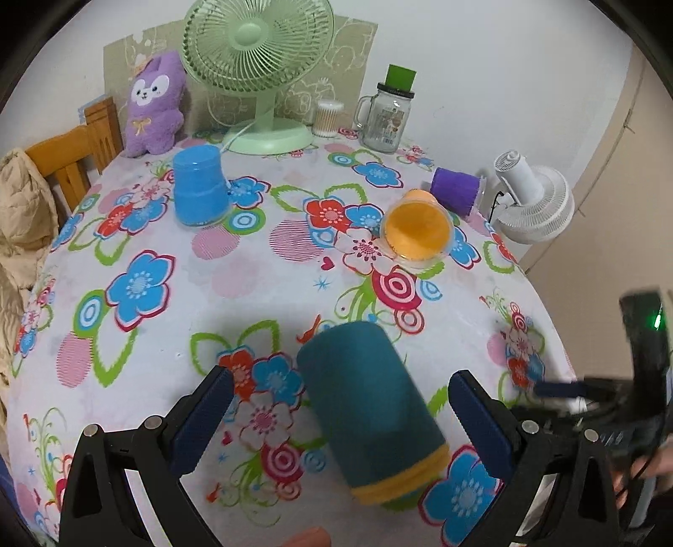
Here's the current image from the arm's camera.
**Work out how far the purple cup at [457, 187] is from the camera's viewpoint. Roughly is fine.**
Around 0.33 m.

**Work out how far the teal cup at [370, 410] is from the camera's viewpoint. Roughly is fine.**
Around 0.13 m.

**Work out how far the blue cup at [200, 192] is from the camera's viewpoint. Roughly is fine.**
Around 0.22 m.

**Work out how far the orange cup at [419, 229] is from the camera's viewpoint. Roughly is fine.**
Around 0.27 m.

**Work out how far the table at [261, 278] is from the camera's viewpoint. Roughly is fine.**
Around 0.23 m.

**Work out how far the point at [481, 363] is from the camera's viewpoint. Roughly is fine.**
Around 0.22 m.

